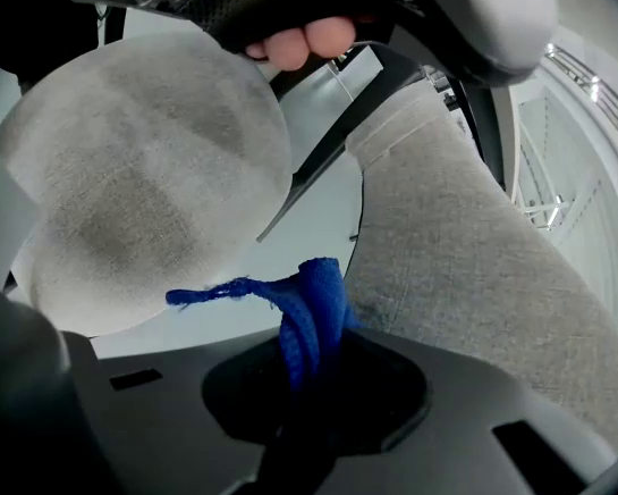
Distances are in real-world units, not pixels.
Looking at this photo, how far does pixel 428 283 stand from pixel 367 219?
9.0cm

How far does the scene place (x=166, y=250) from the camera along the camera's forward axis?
5.90 inches

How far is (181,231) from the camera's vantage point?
0.524ft

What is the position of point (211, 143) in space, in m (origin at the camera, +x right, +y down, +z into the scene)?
(-0.117, -0.121, 0.170)

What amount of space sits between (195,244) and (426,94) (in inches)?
11.23

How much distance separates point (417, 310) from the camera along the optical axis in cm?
10.0

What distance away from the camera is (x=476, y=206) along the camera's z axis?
0.089 metres

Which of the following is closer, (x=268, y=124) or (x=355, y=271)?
(x=355, y=271)

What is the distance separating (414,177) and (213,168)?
0.699ft

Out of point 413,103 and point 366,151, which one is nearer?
point 413,103

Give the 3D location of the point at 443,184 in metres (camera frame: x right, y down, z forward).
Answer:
(0.110, -0.052, 0.111)

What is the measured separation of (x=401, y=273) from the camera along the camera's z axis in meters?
0.122

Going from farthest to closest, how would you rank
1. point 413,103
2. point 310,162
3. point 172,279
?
1. point 310,162
2. point 172,279
3. point 413,103

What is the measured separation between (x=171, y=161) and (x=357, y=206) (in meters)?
0.972

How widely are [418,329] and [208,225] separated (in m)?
0.216

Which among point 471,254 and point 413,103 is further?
point 413,103

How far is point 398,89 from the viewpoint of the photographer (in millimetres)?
126

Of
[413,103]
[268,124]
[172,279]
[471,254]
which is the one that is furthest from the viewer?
[268,124]

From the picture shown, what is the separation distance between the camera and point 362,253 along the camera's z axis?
0.161 m

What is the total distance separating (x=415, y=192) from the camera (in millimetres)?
132

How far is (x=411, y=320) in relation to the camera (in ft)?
0.327

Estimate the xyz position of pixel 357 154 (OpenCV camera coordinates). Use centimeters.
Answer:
(6.0, -11.6, 19.3)

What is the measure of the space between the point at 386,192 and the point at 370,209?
25mm
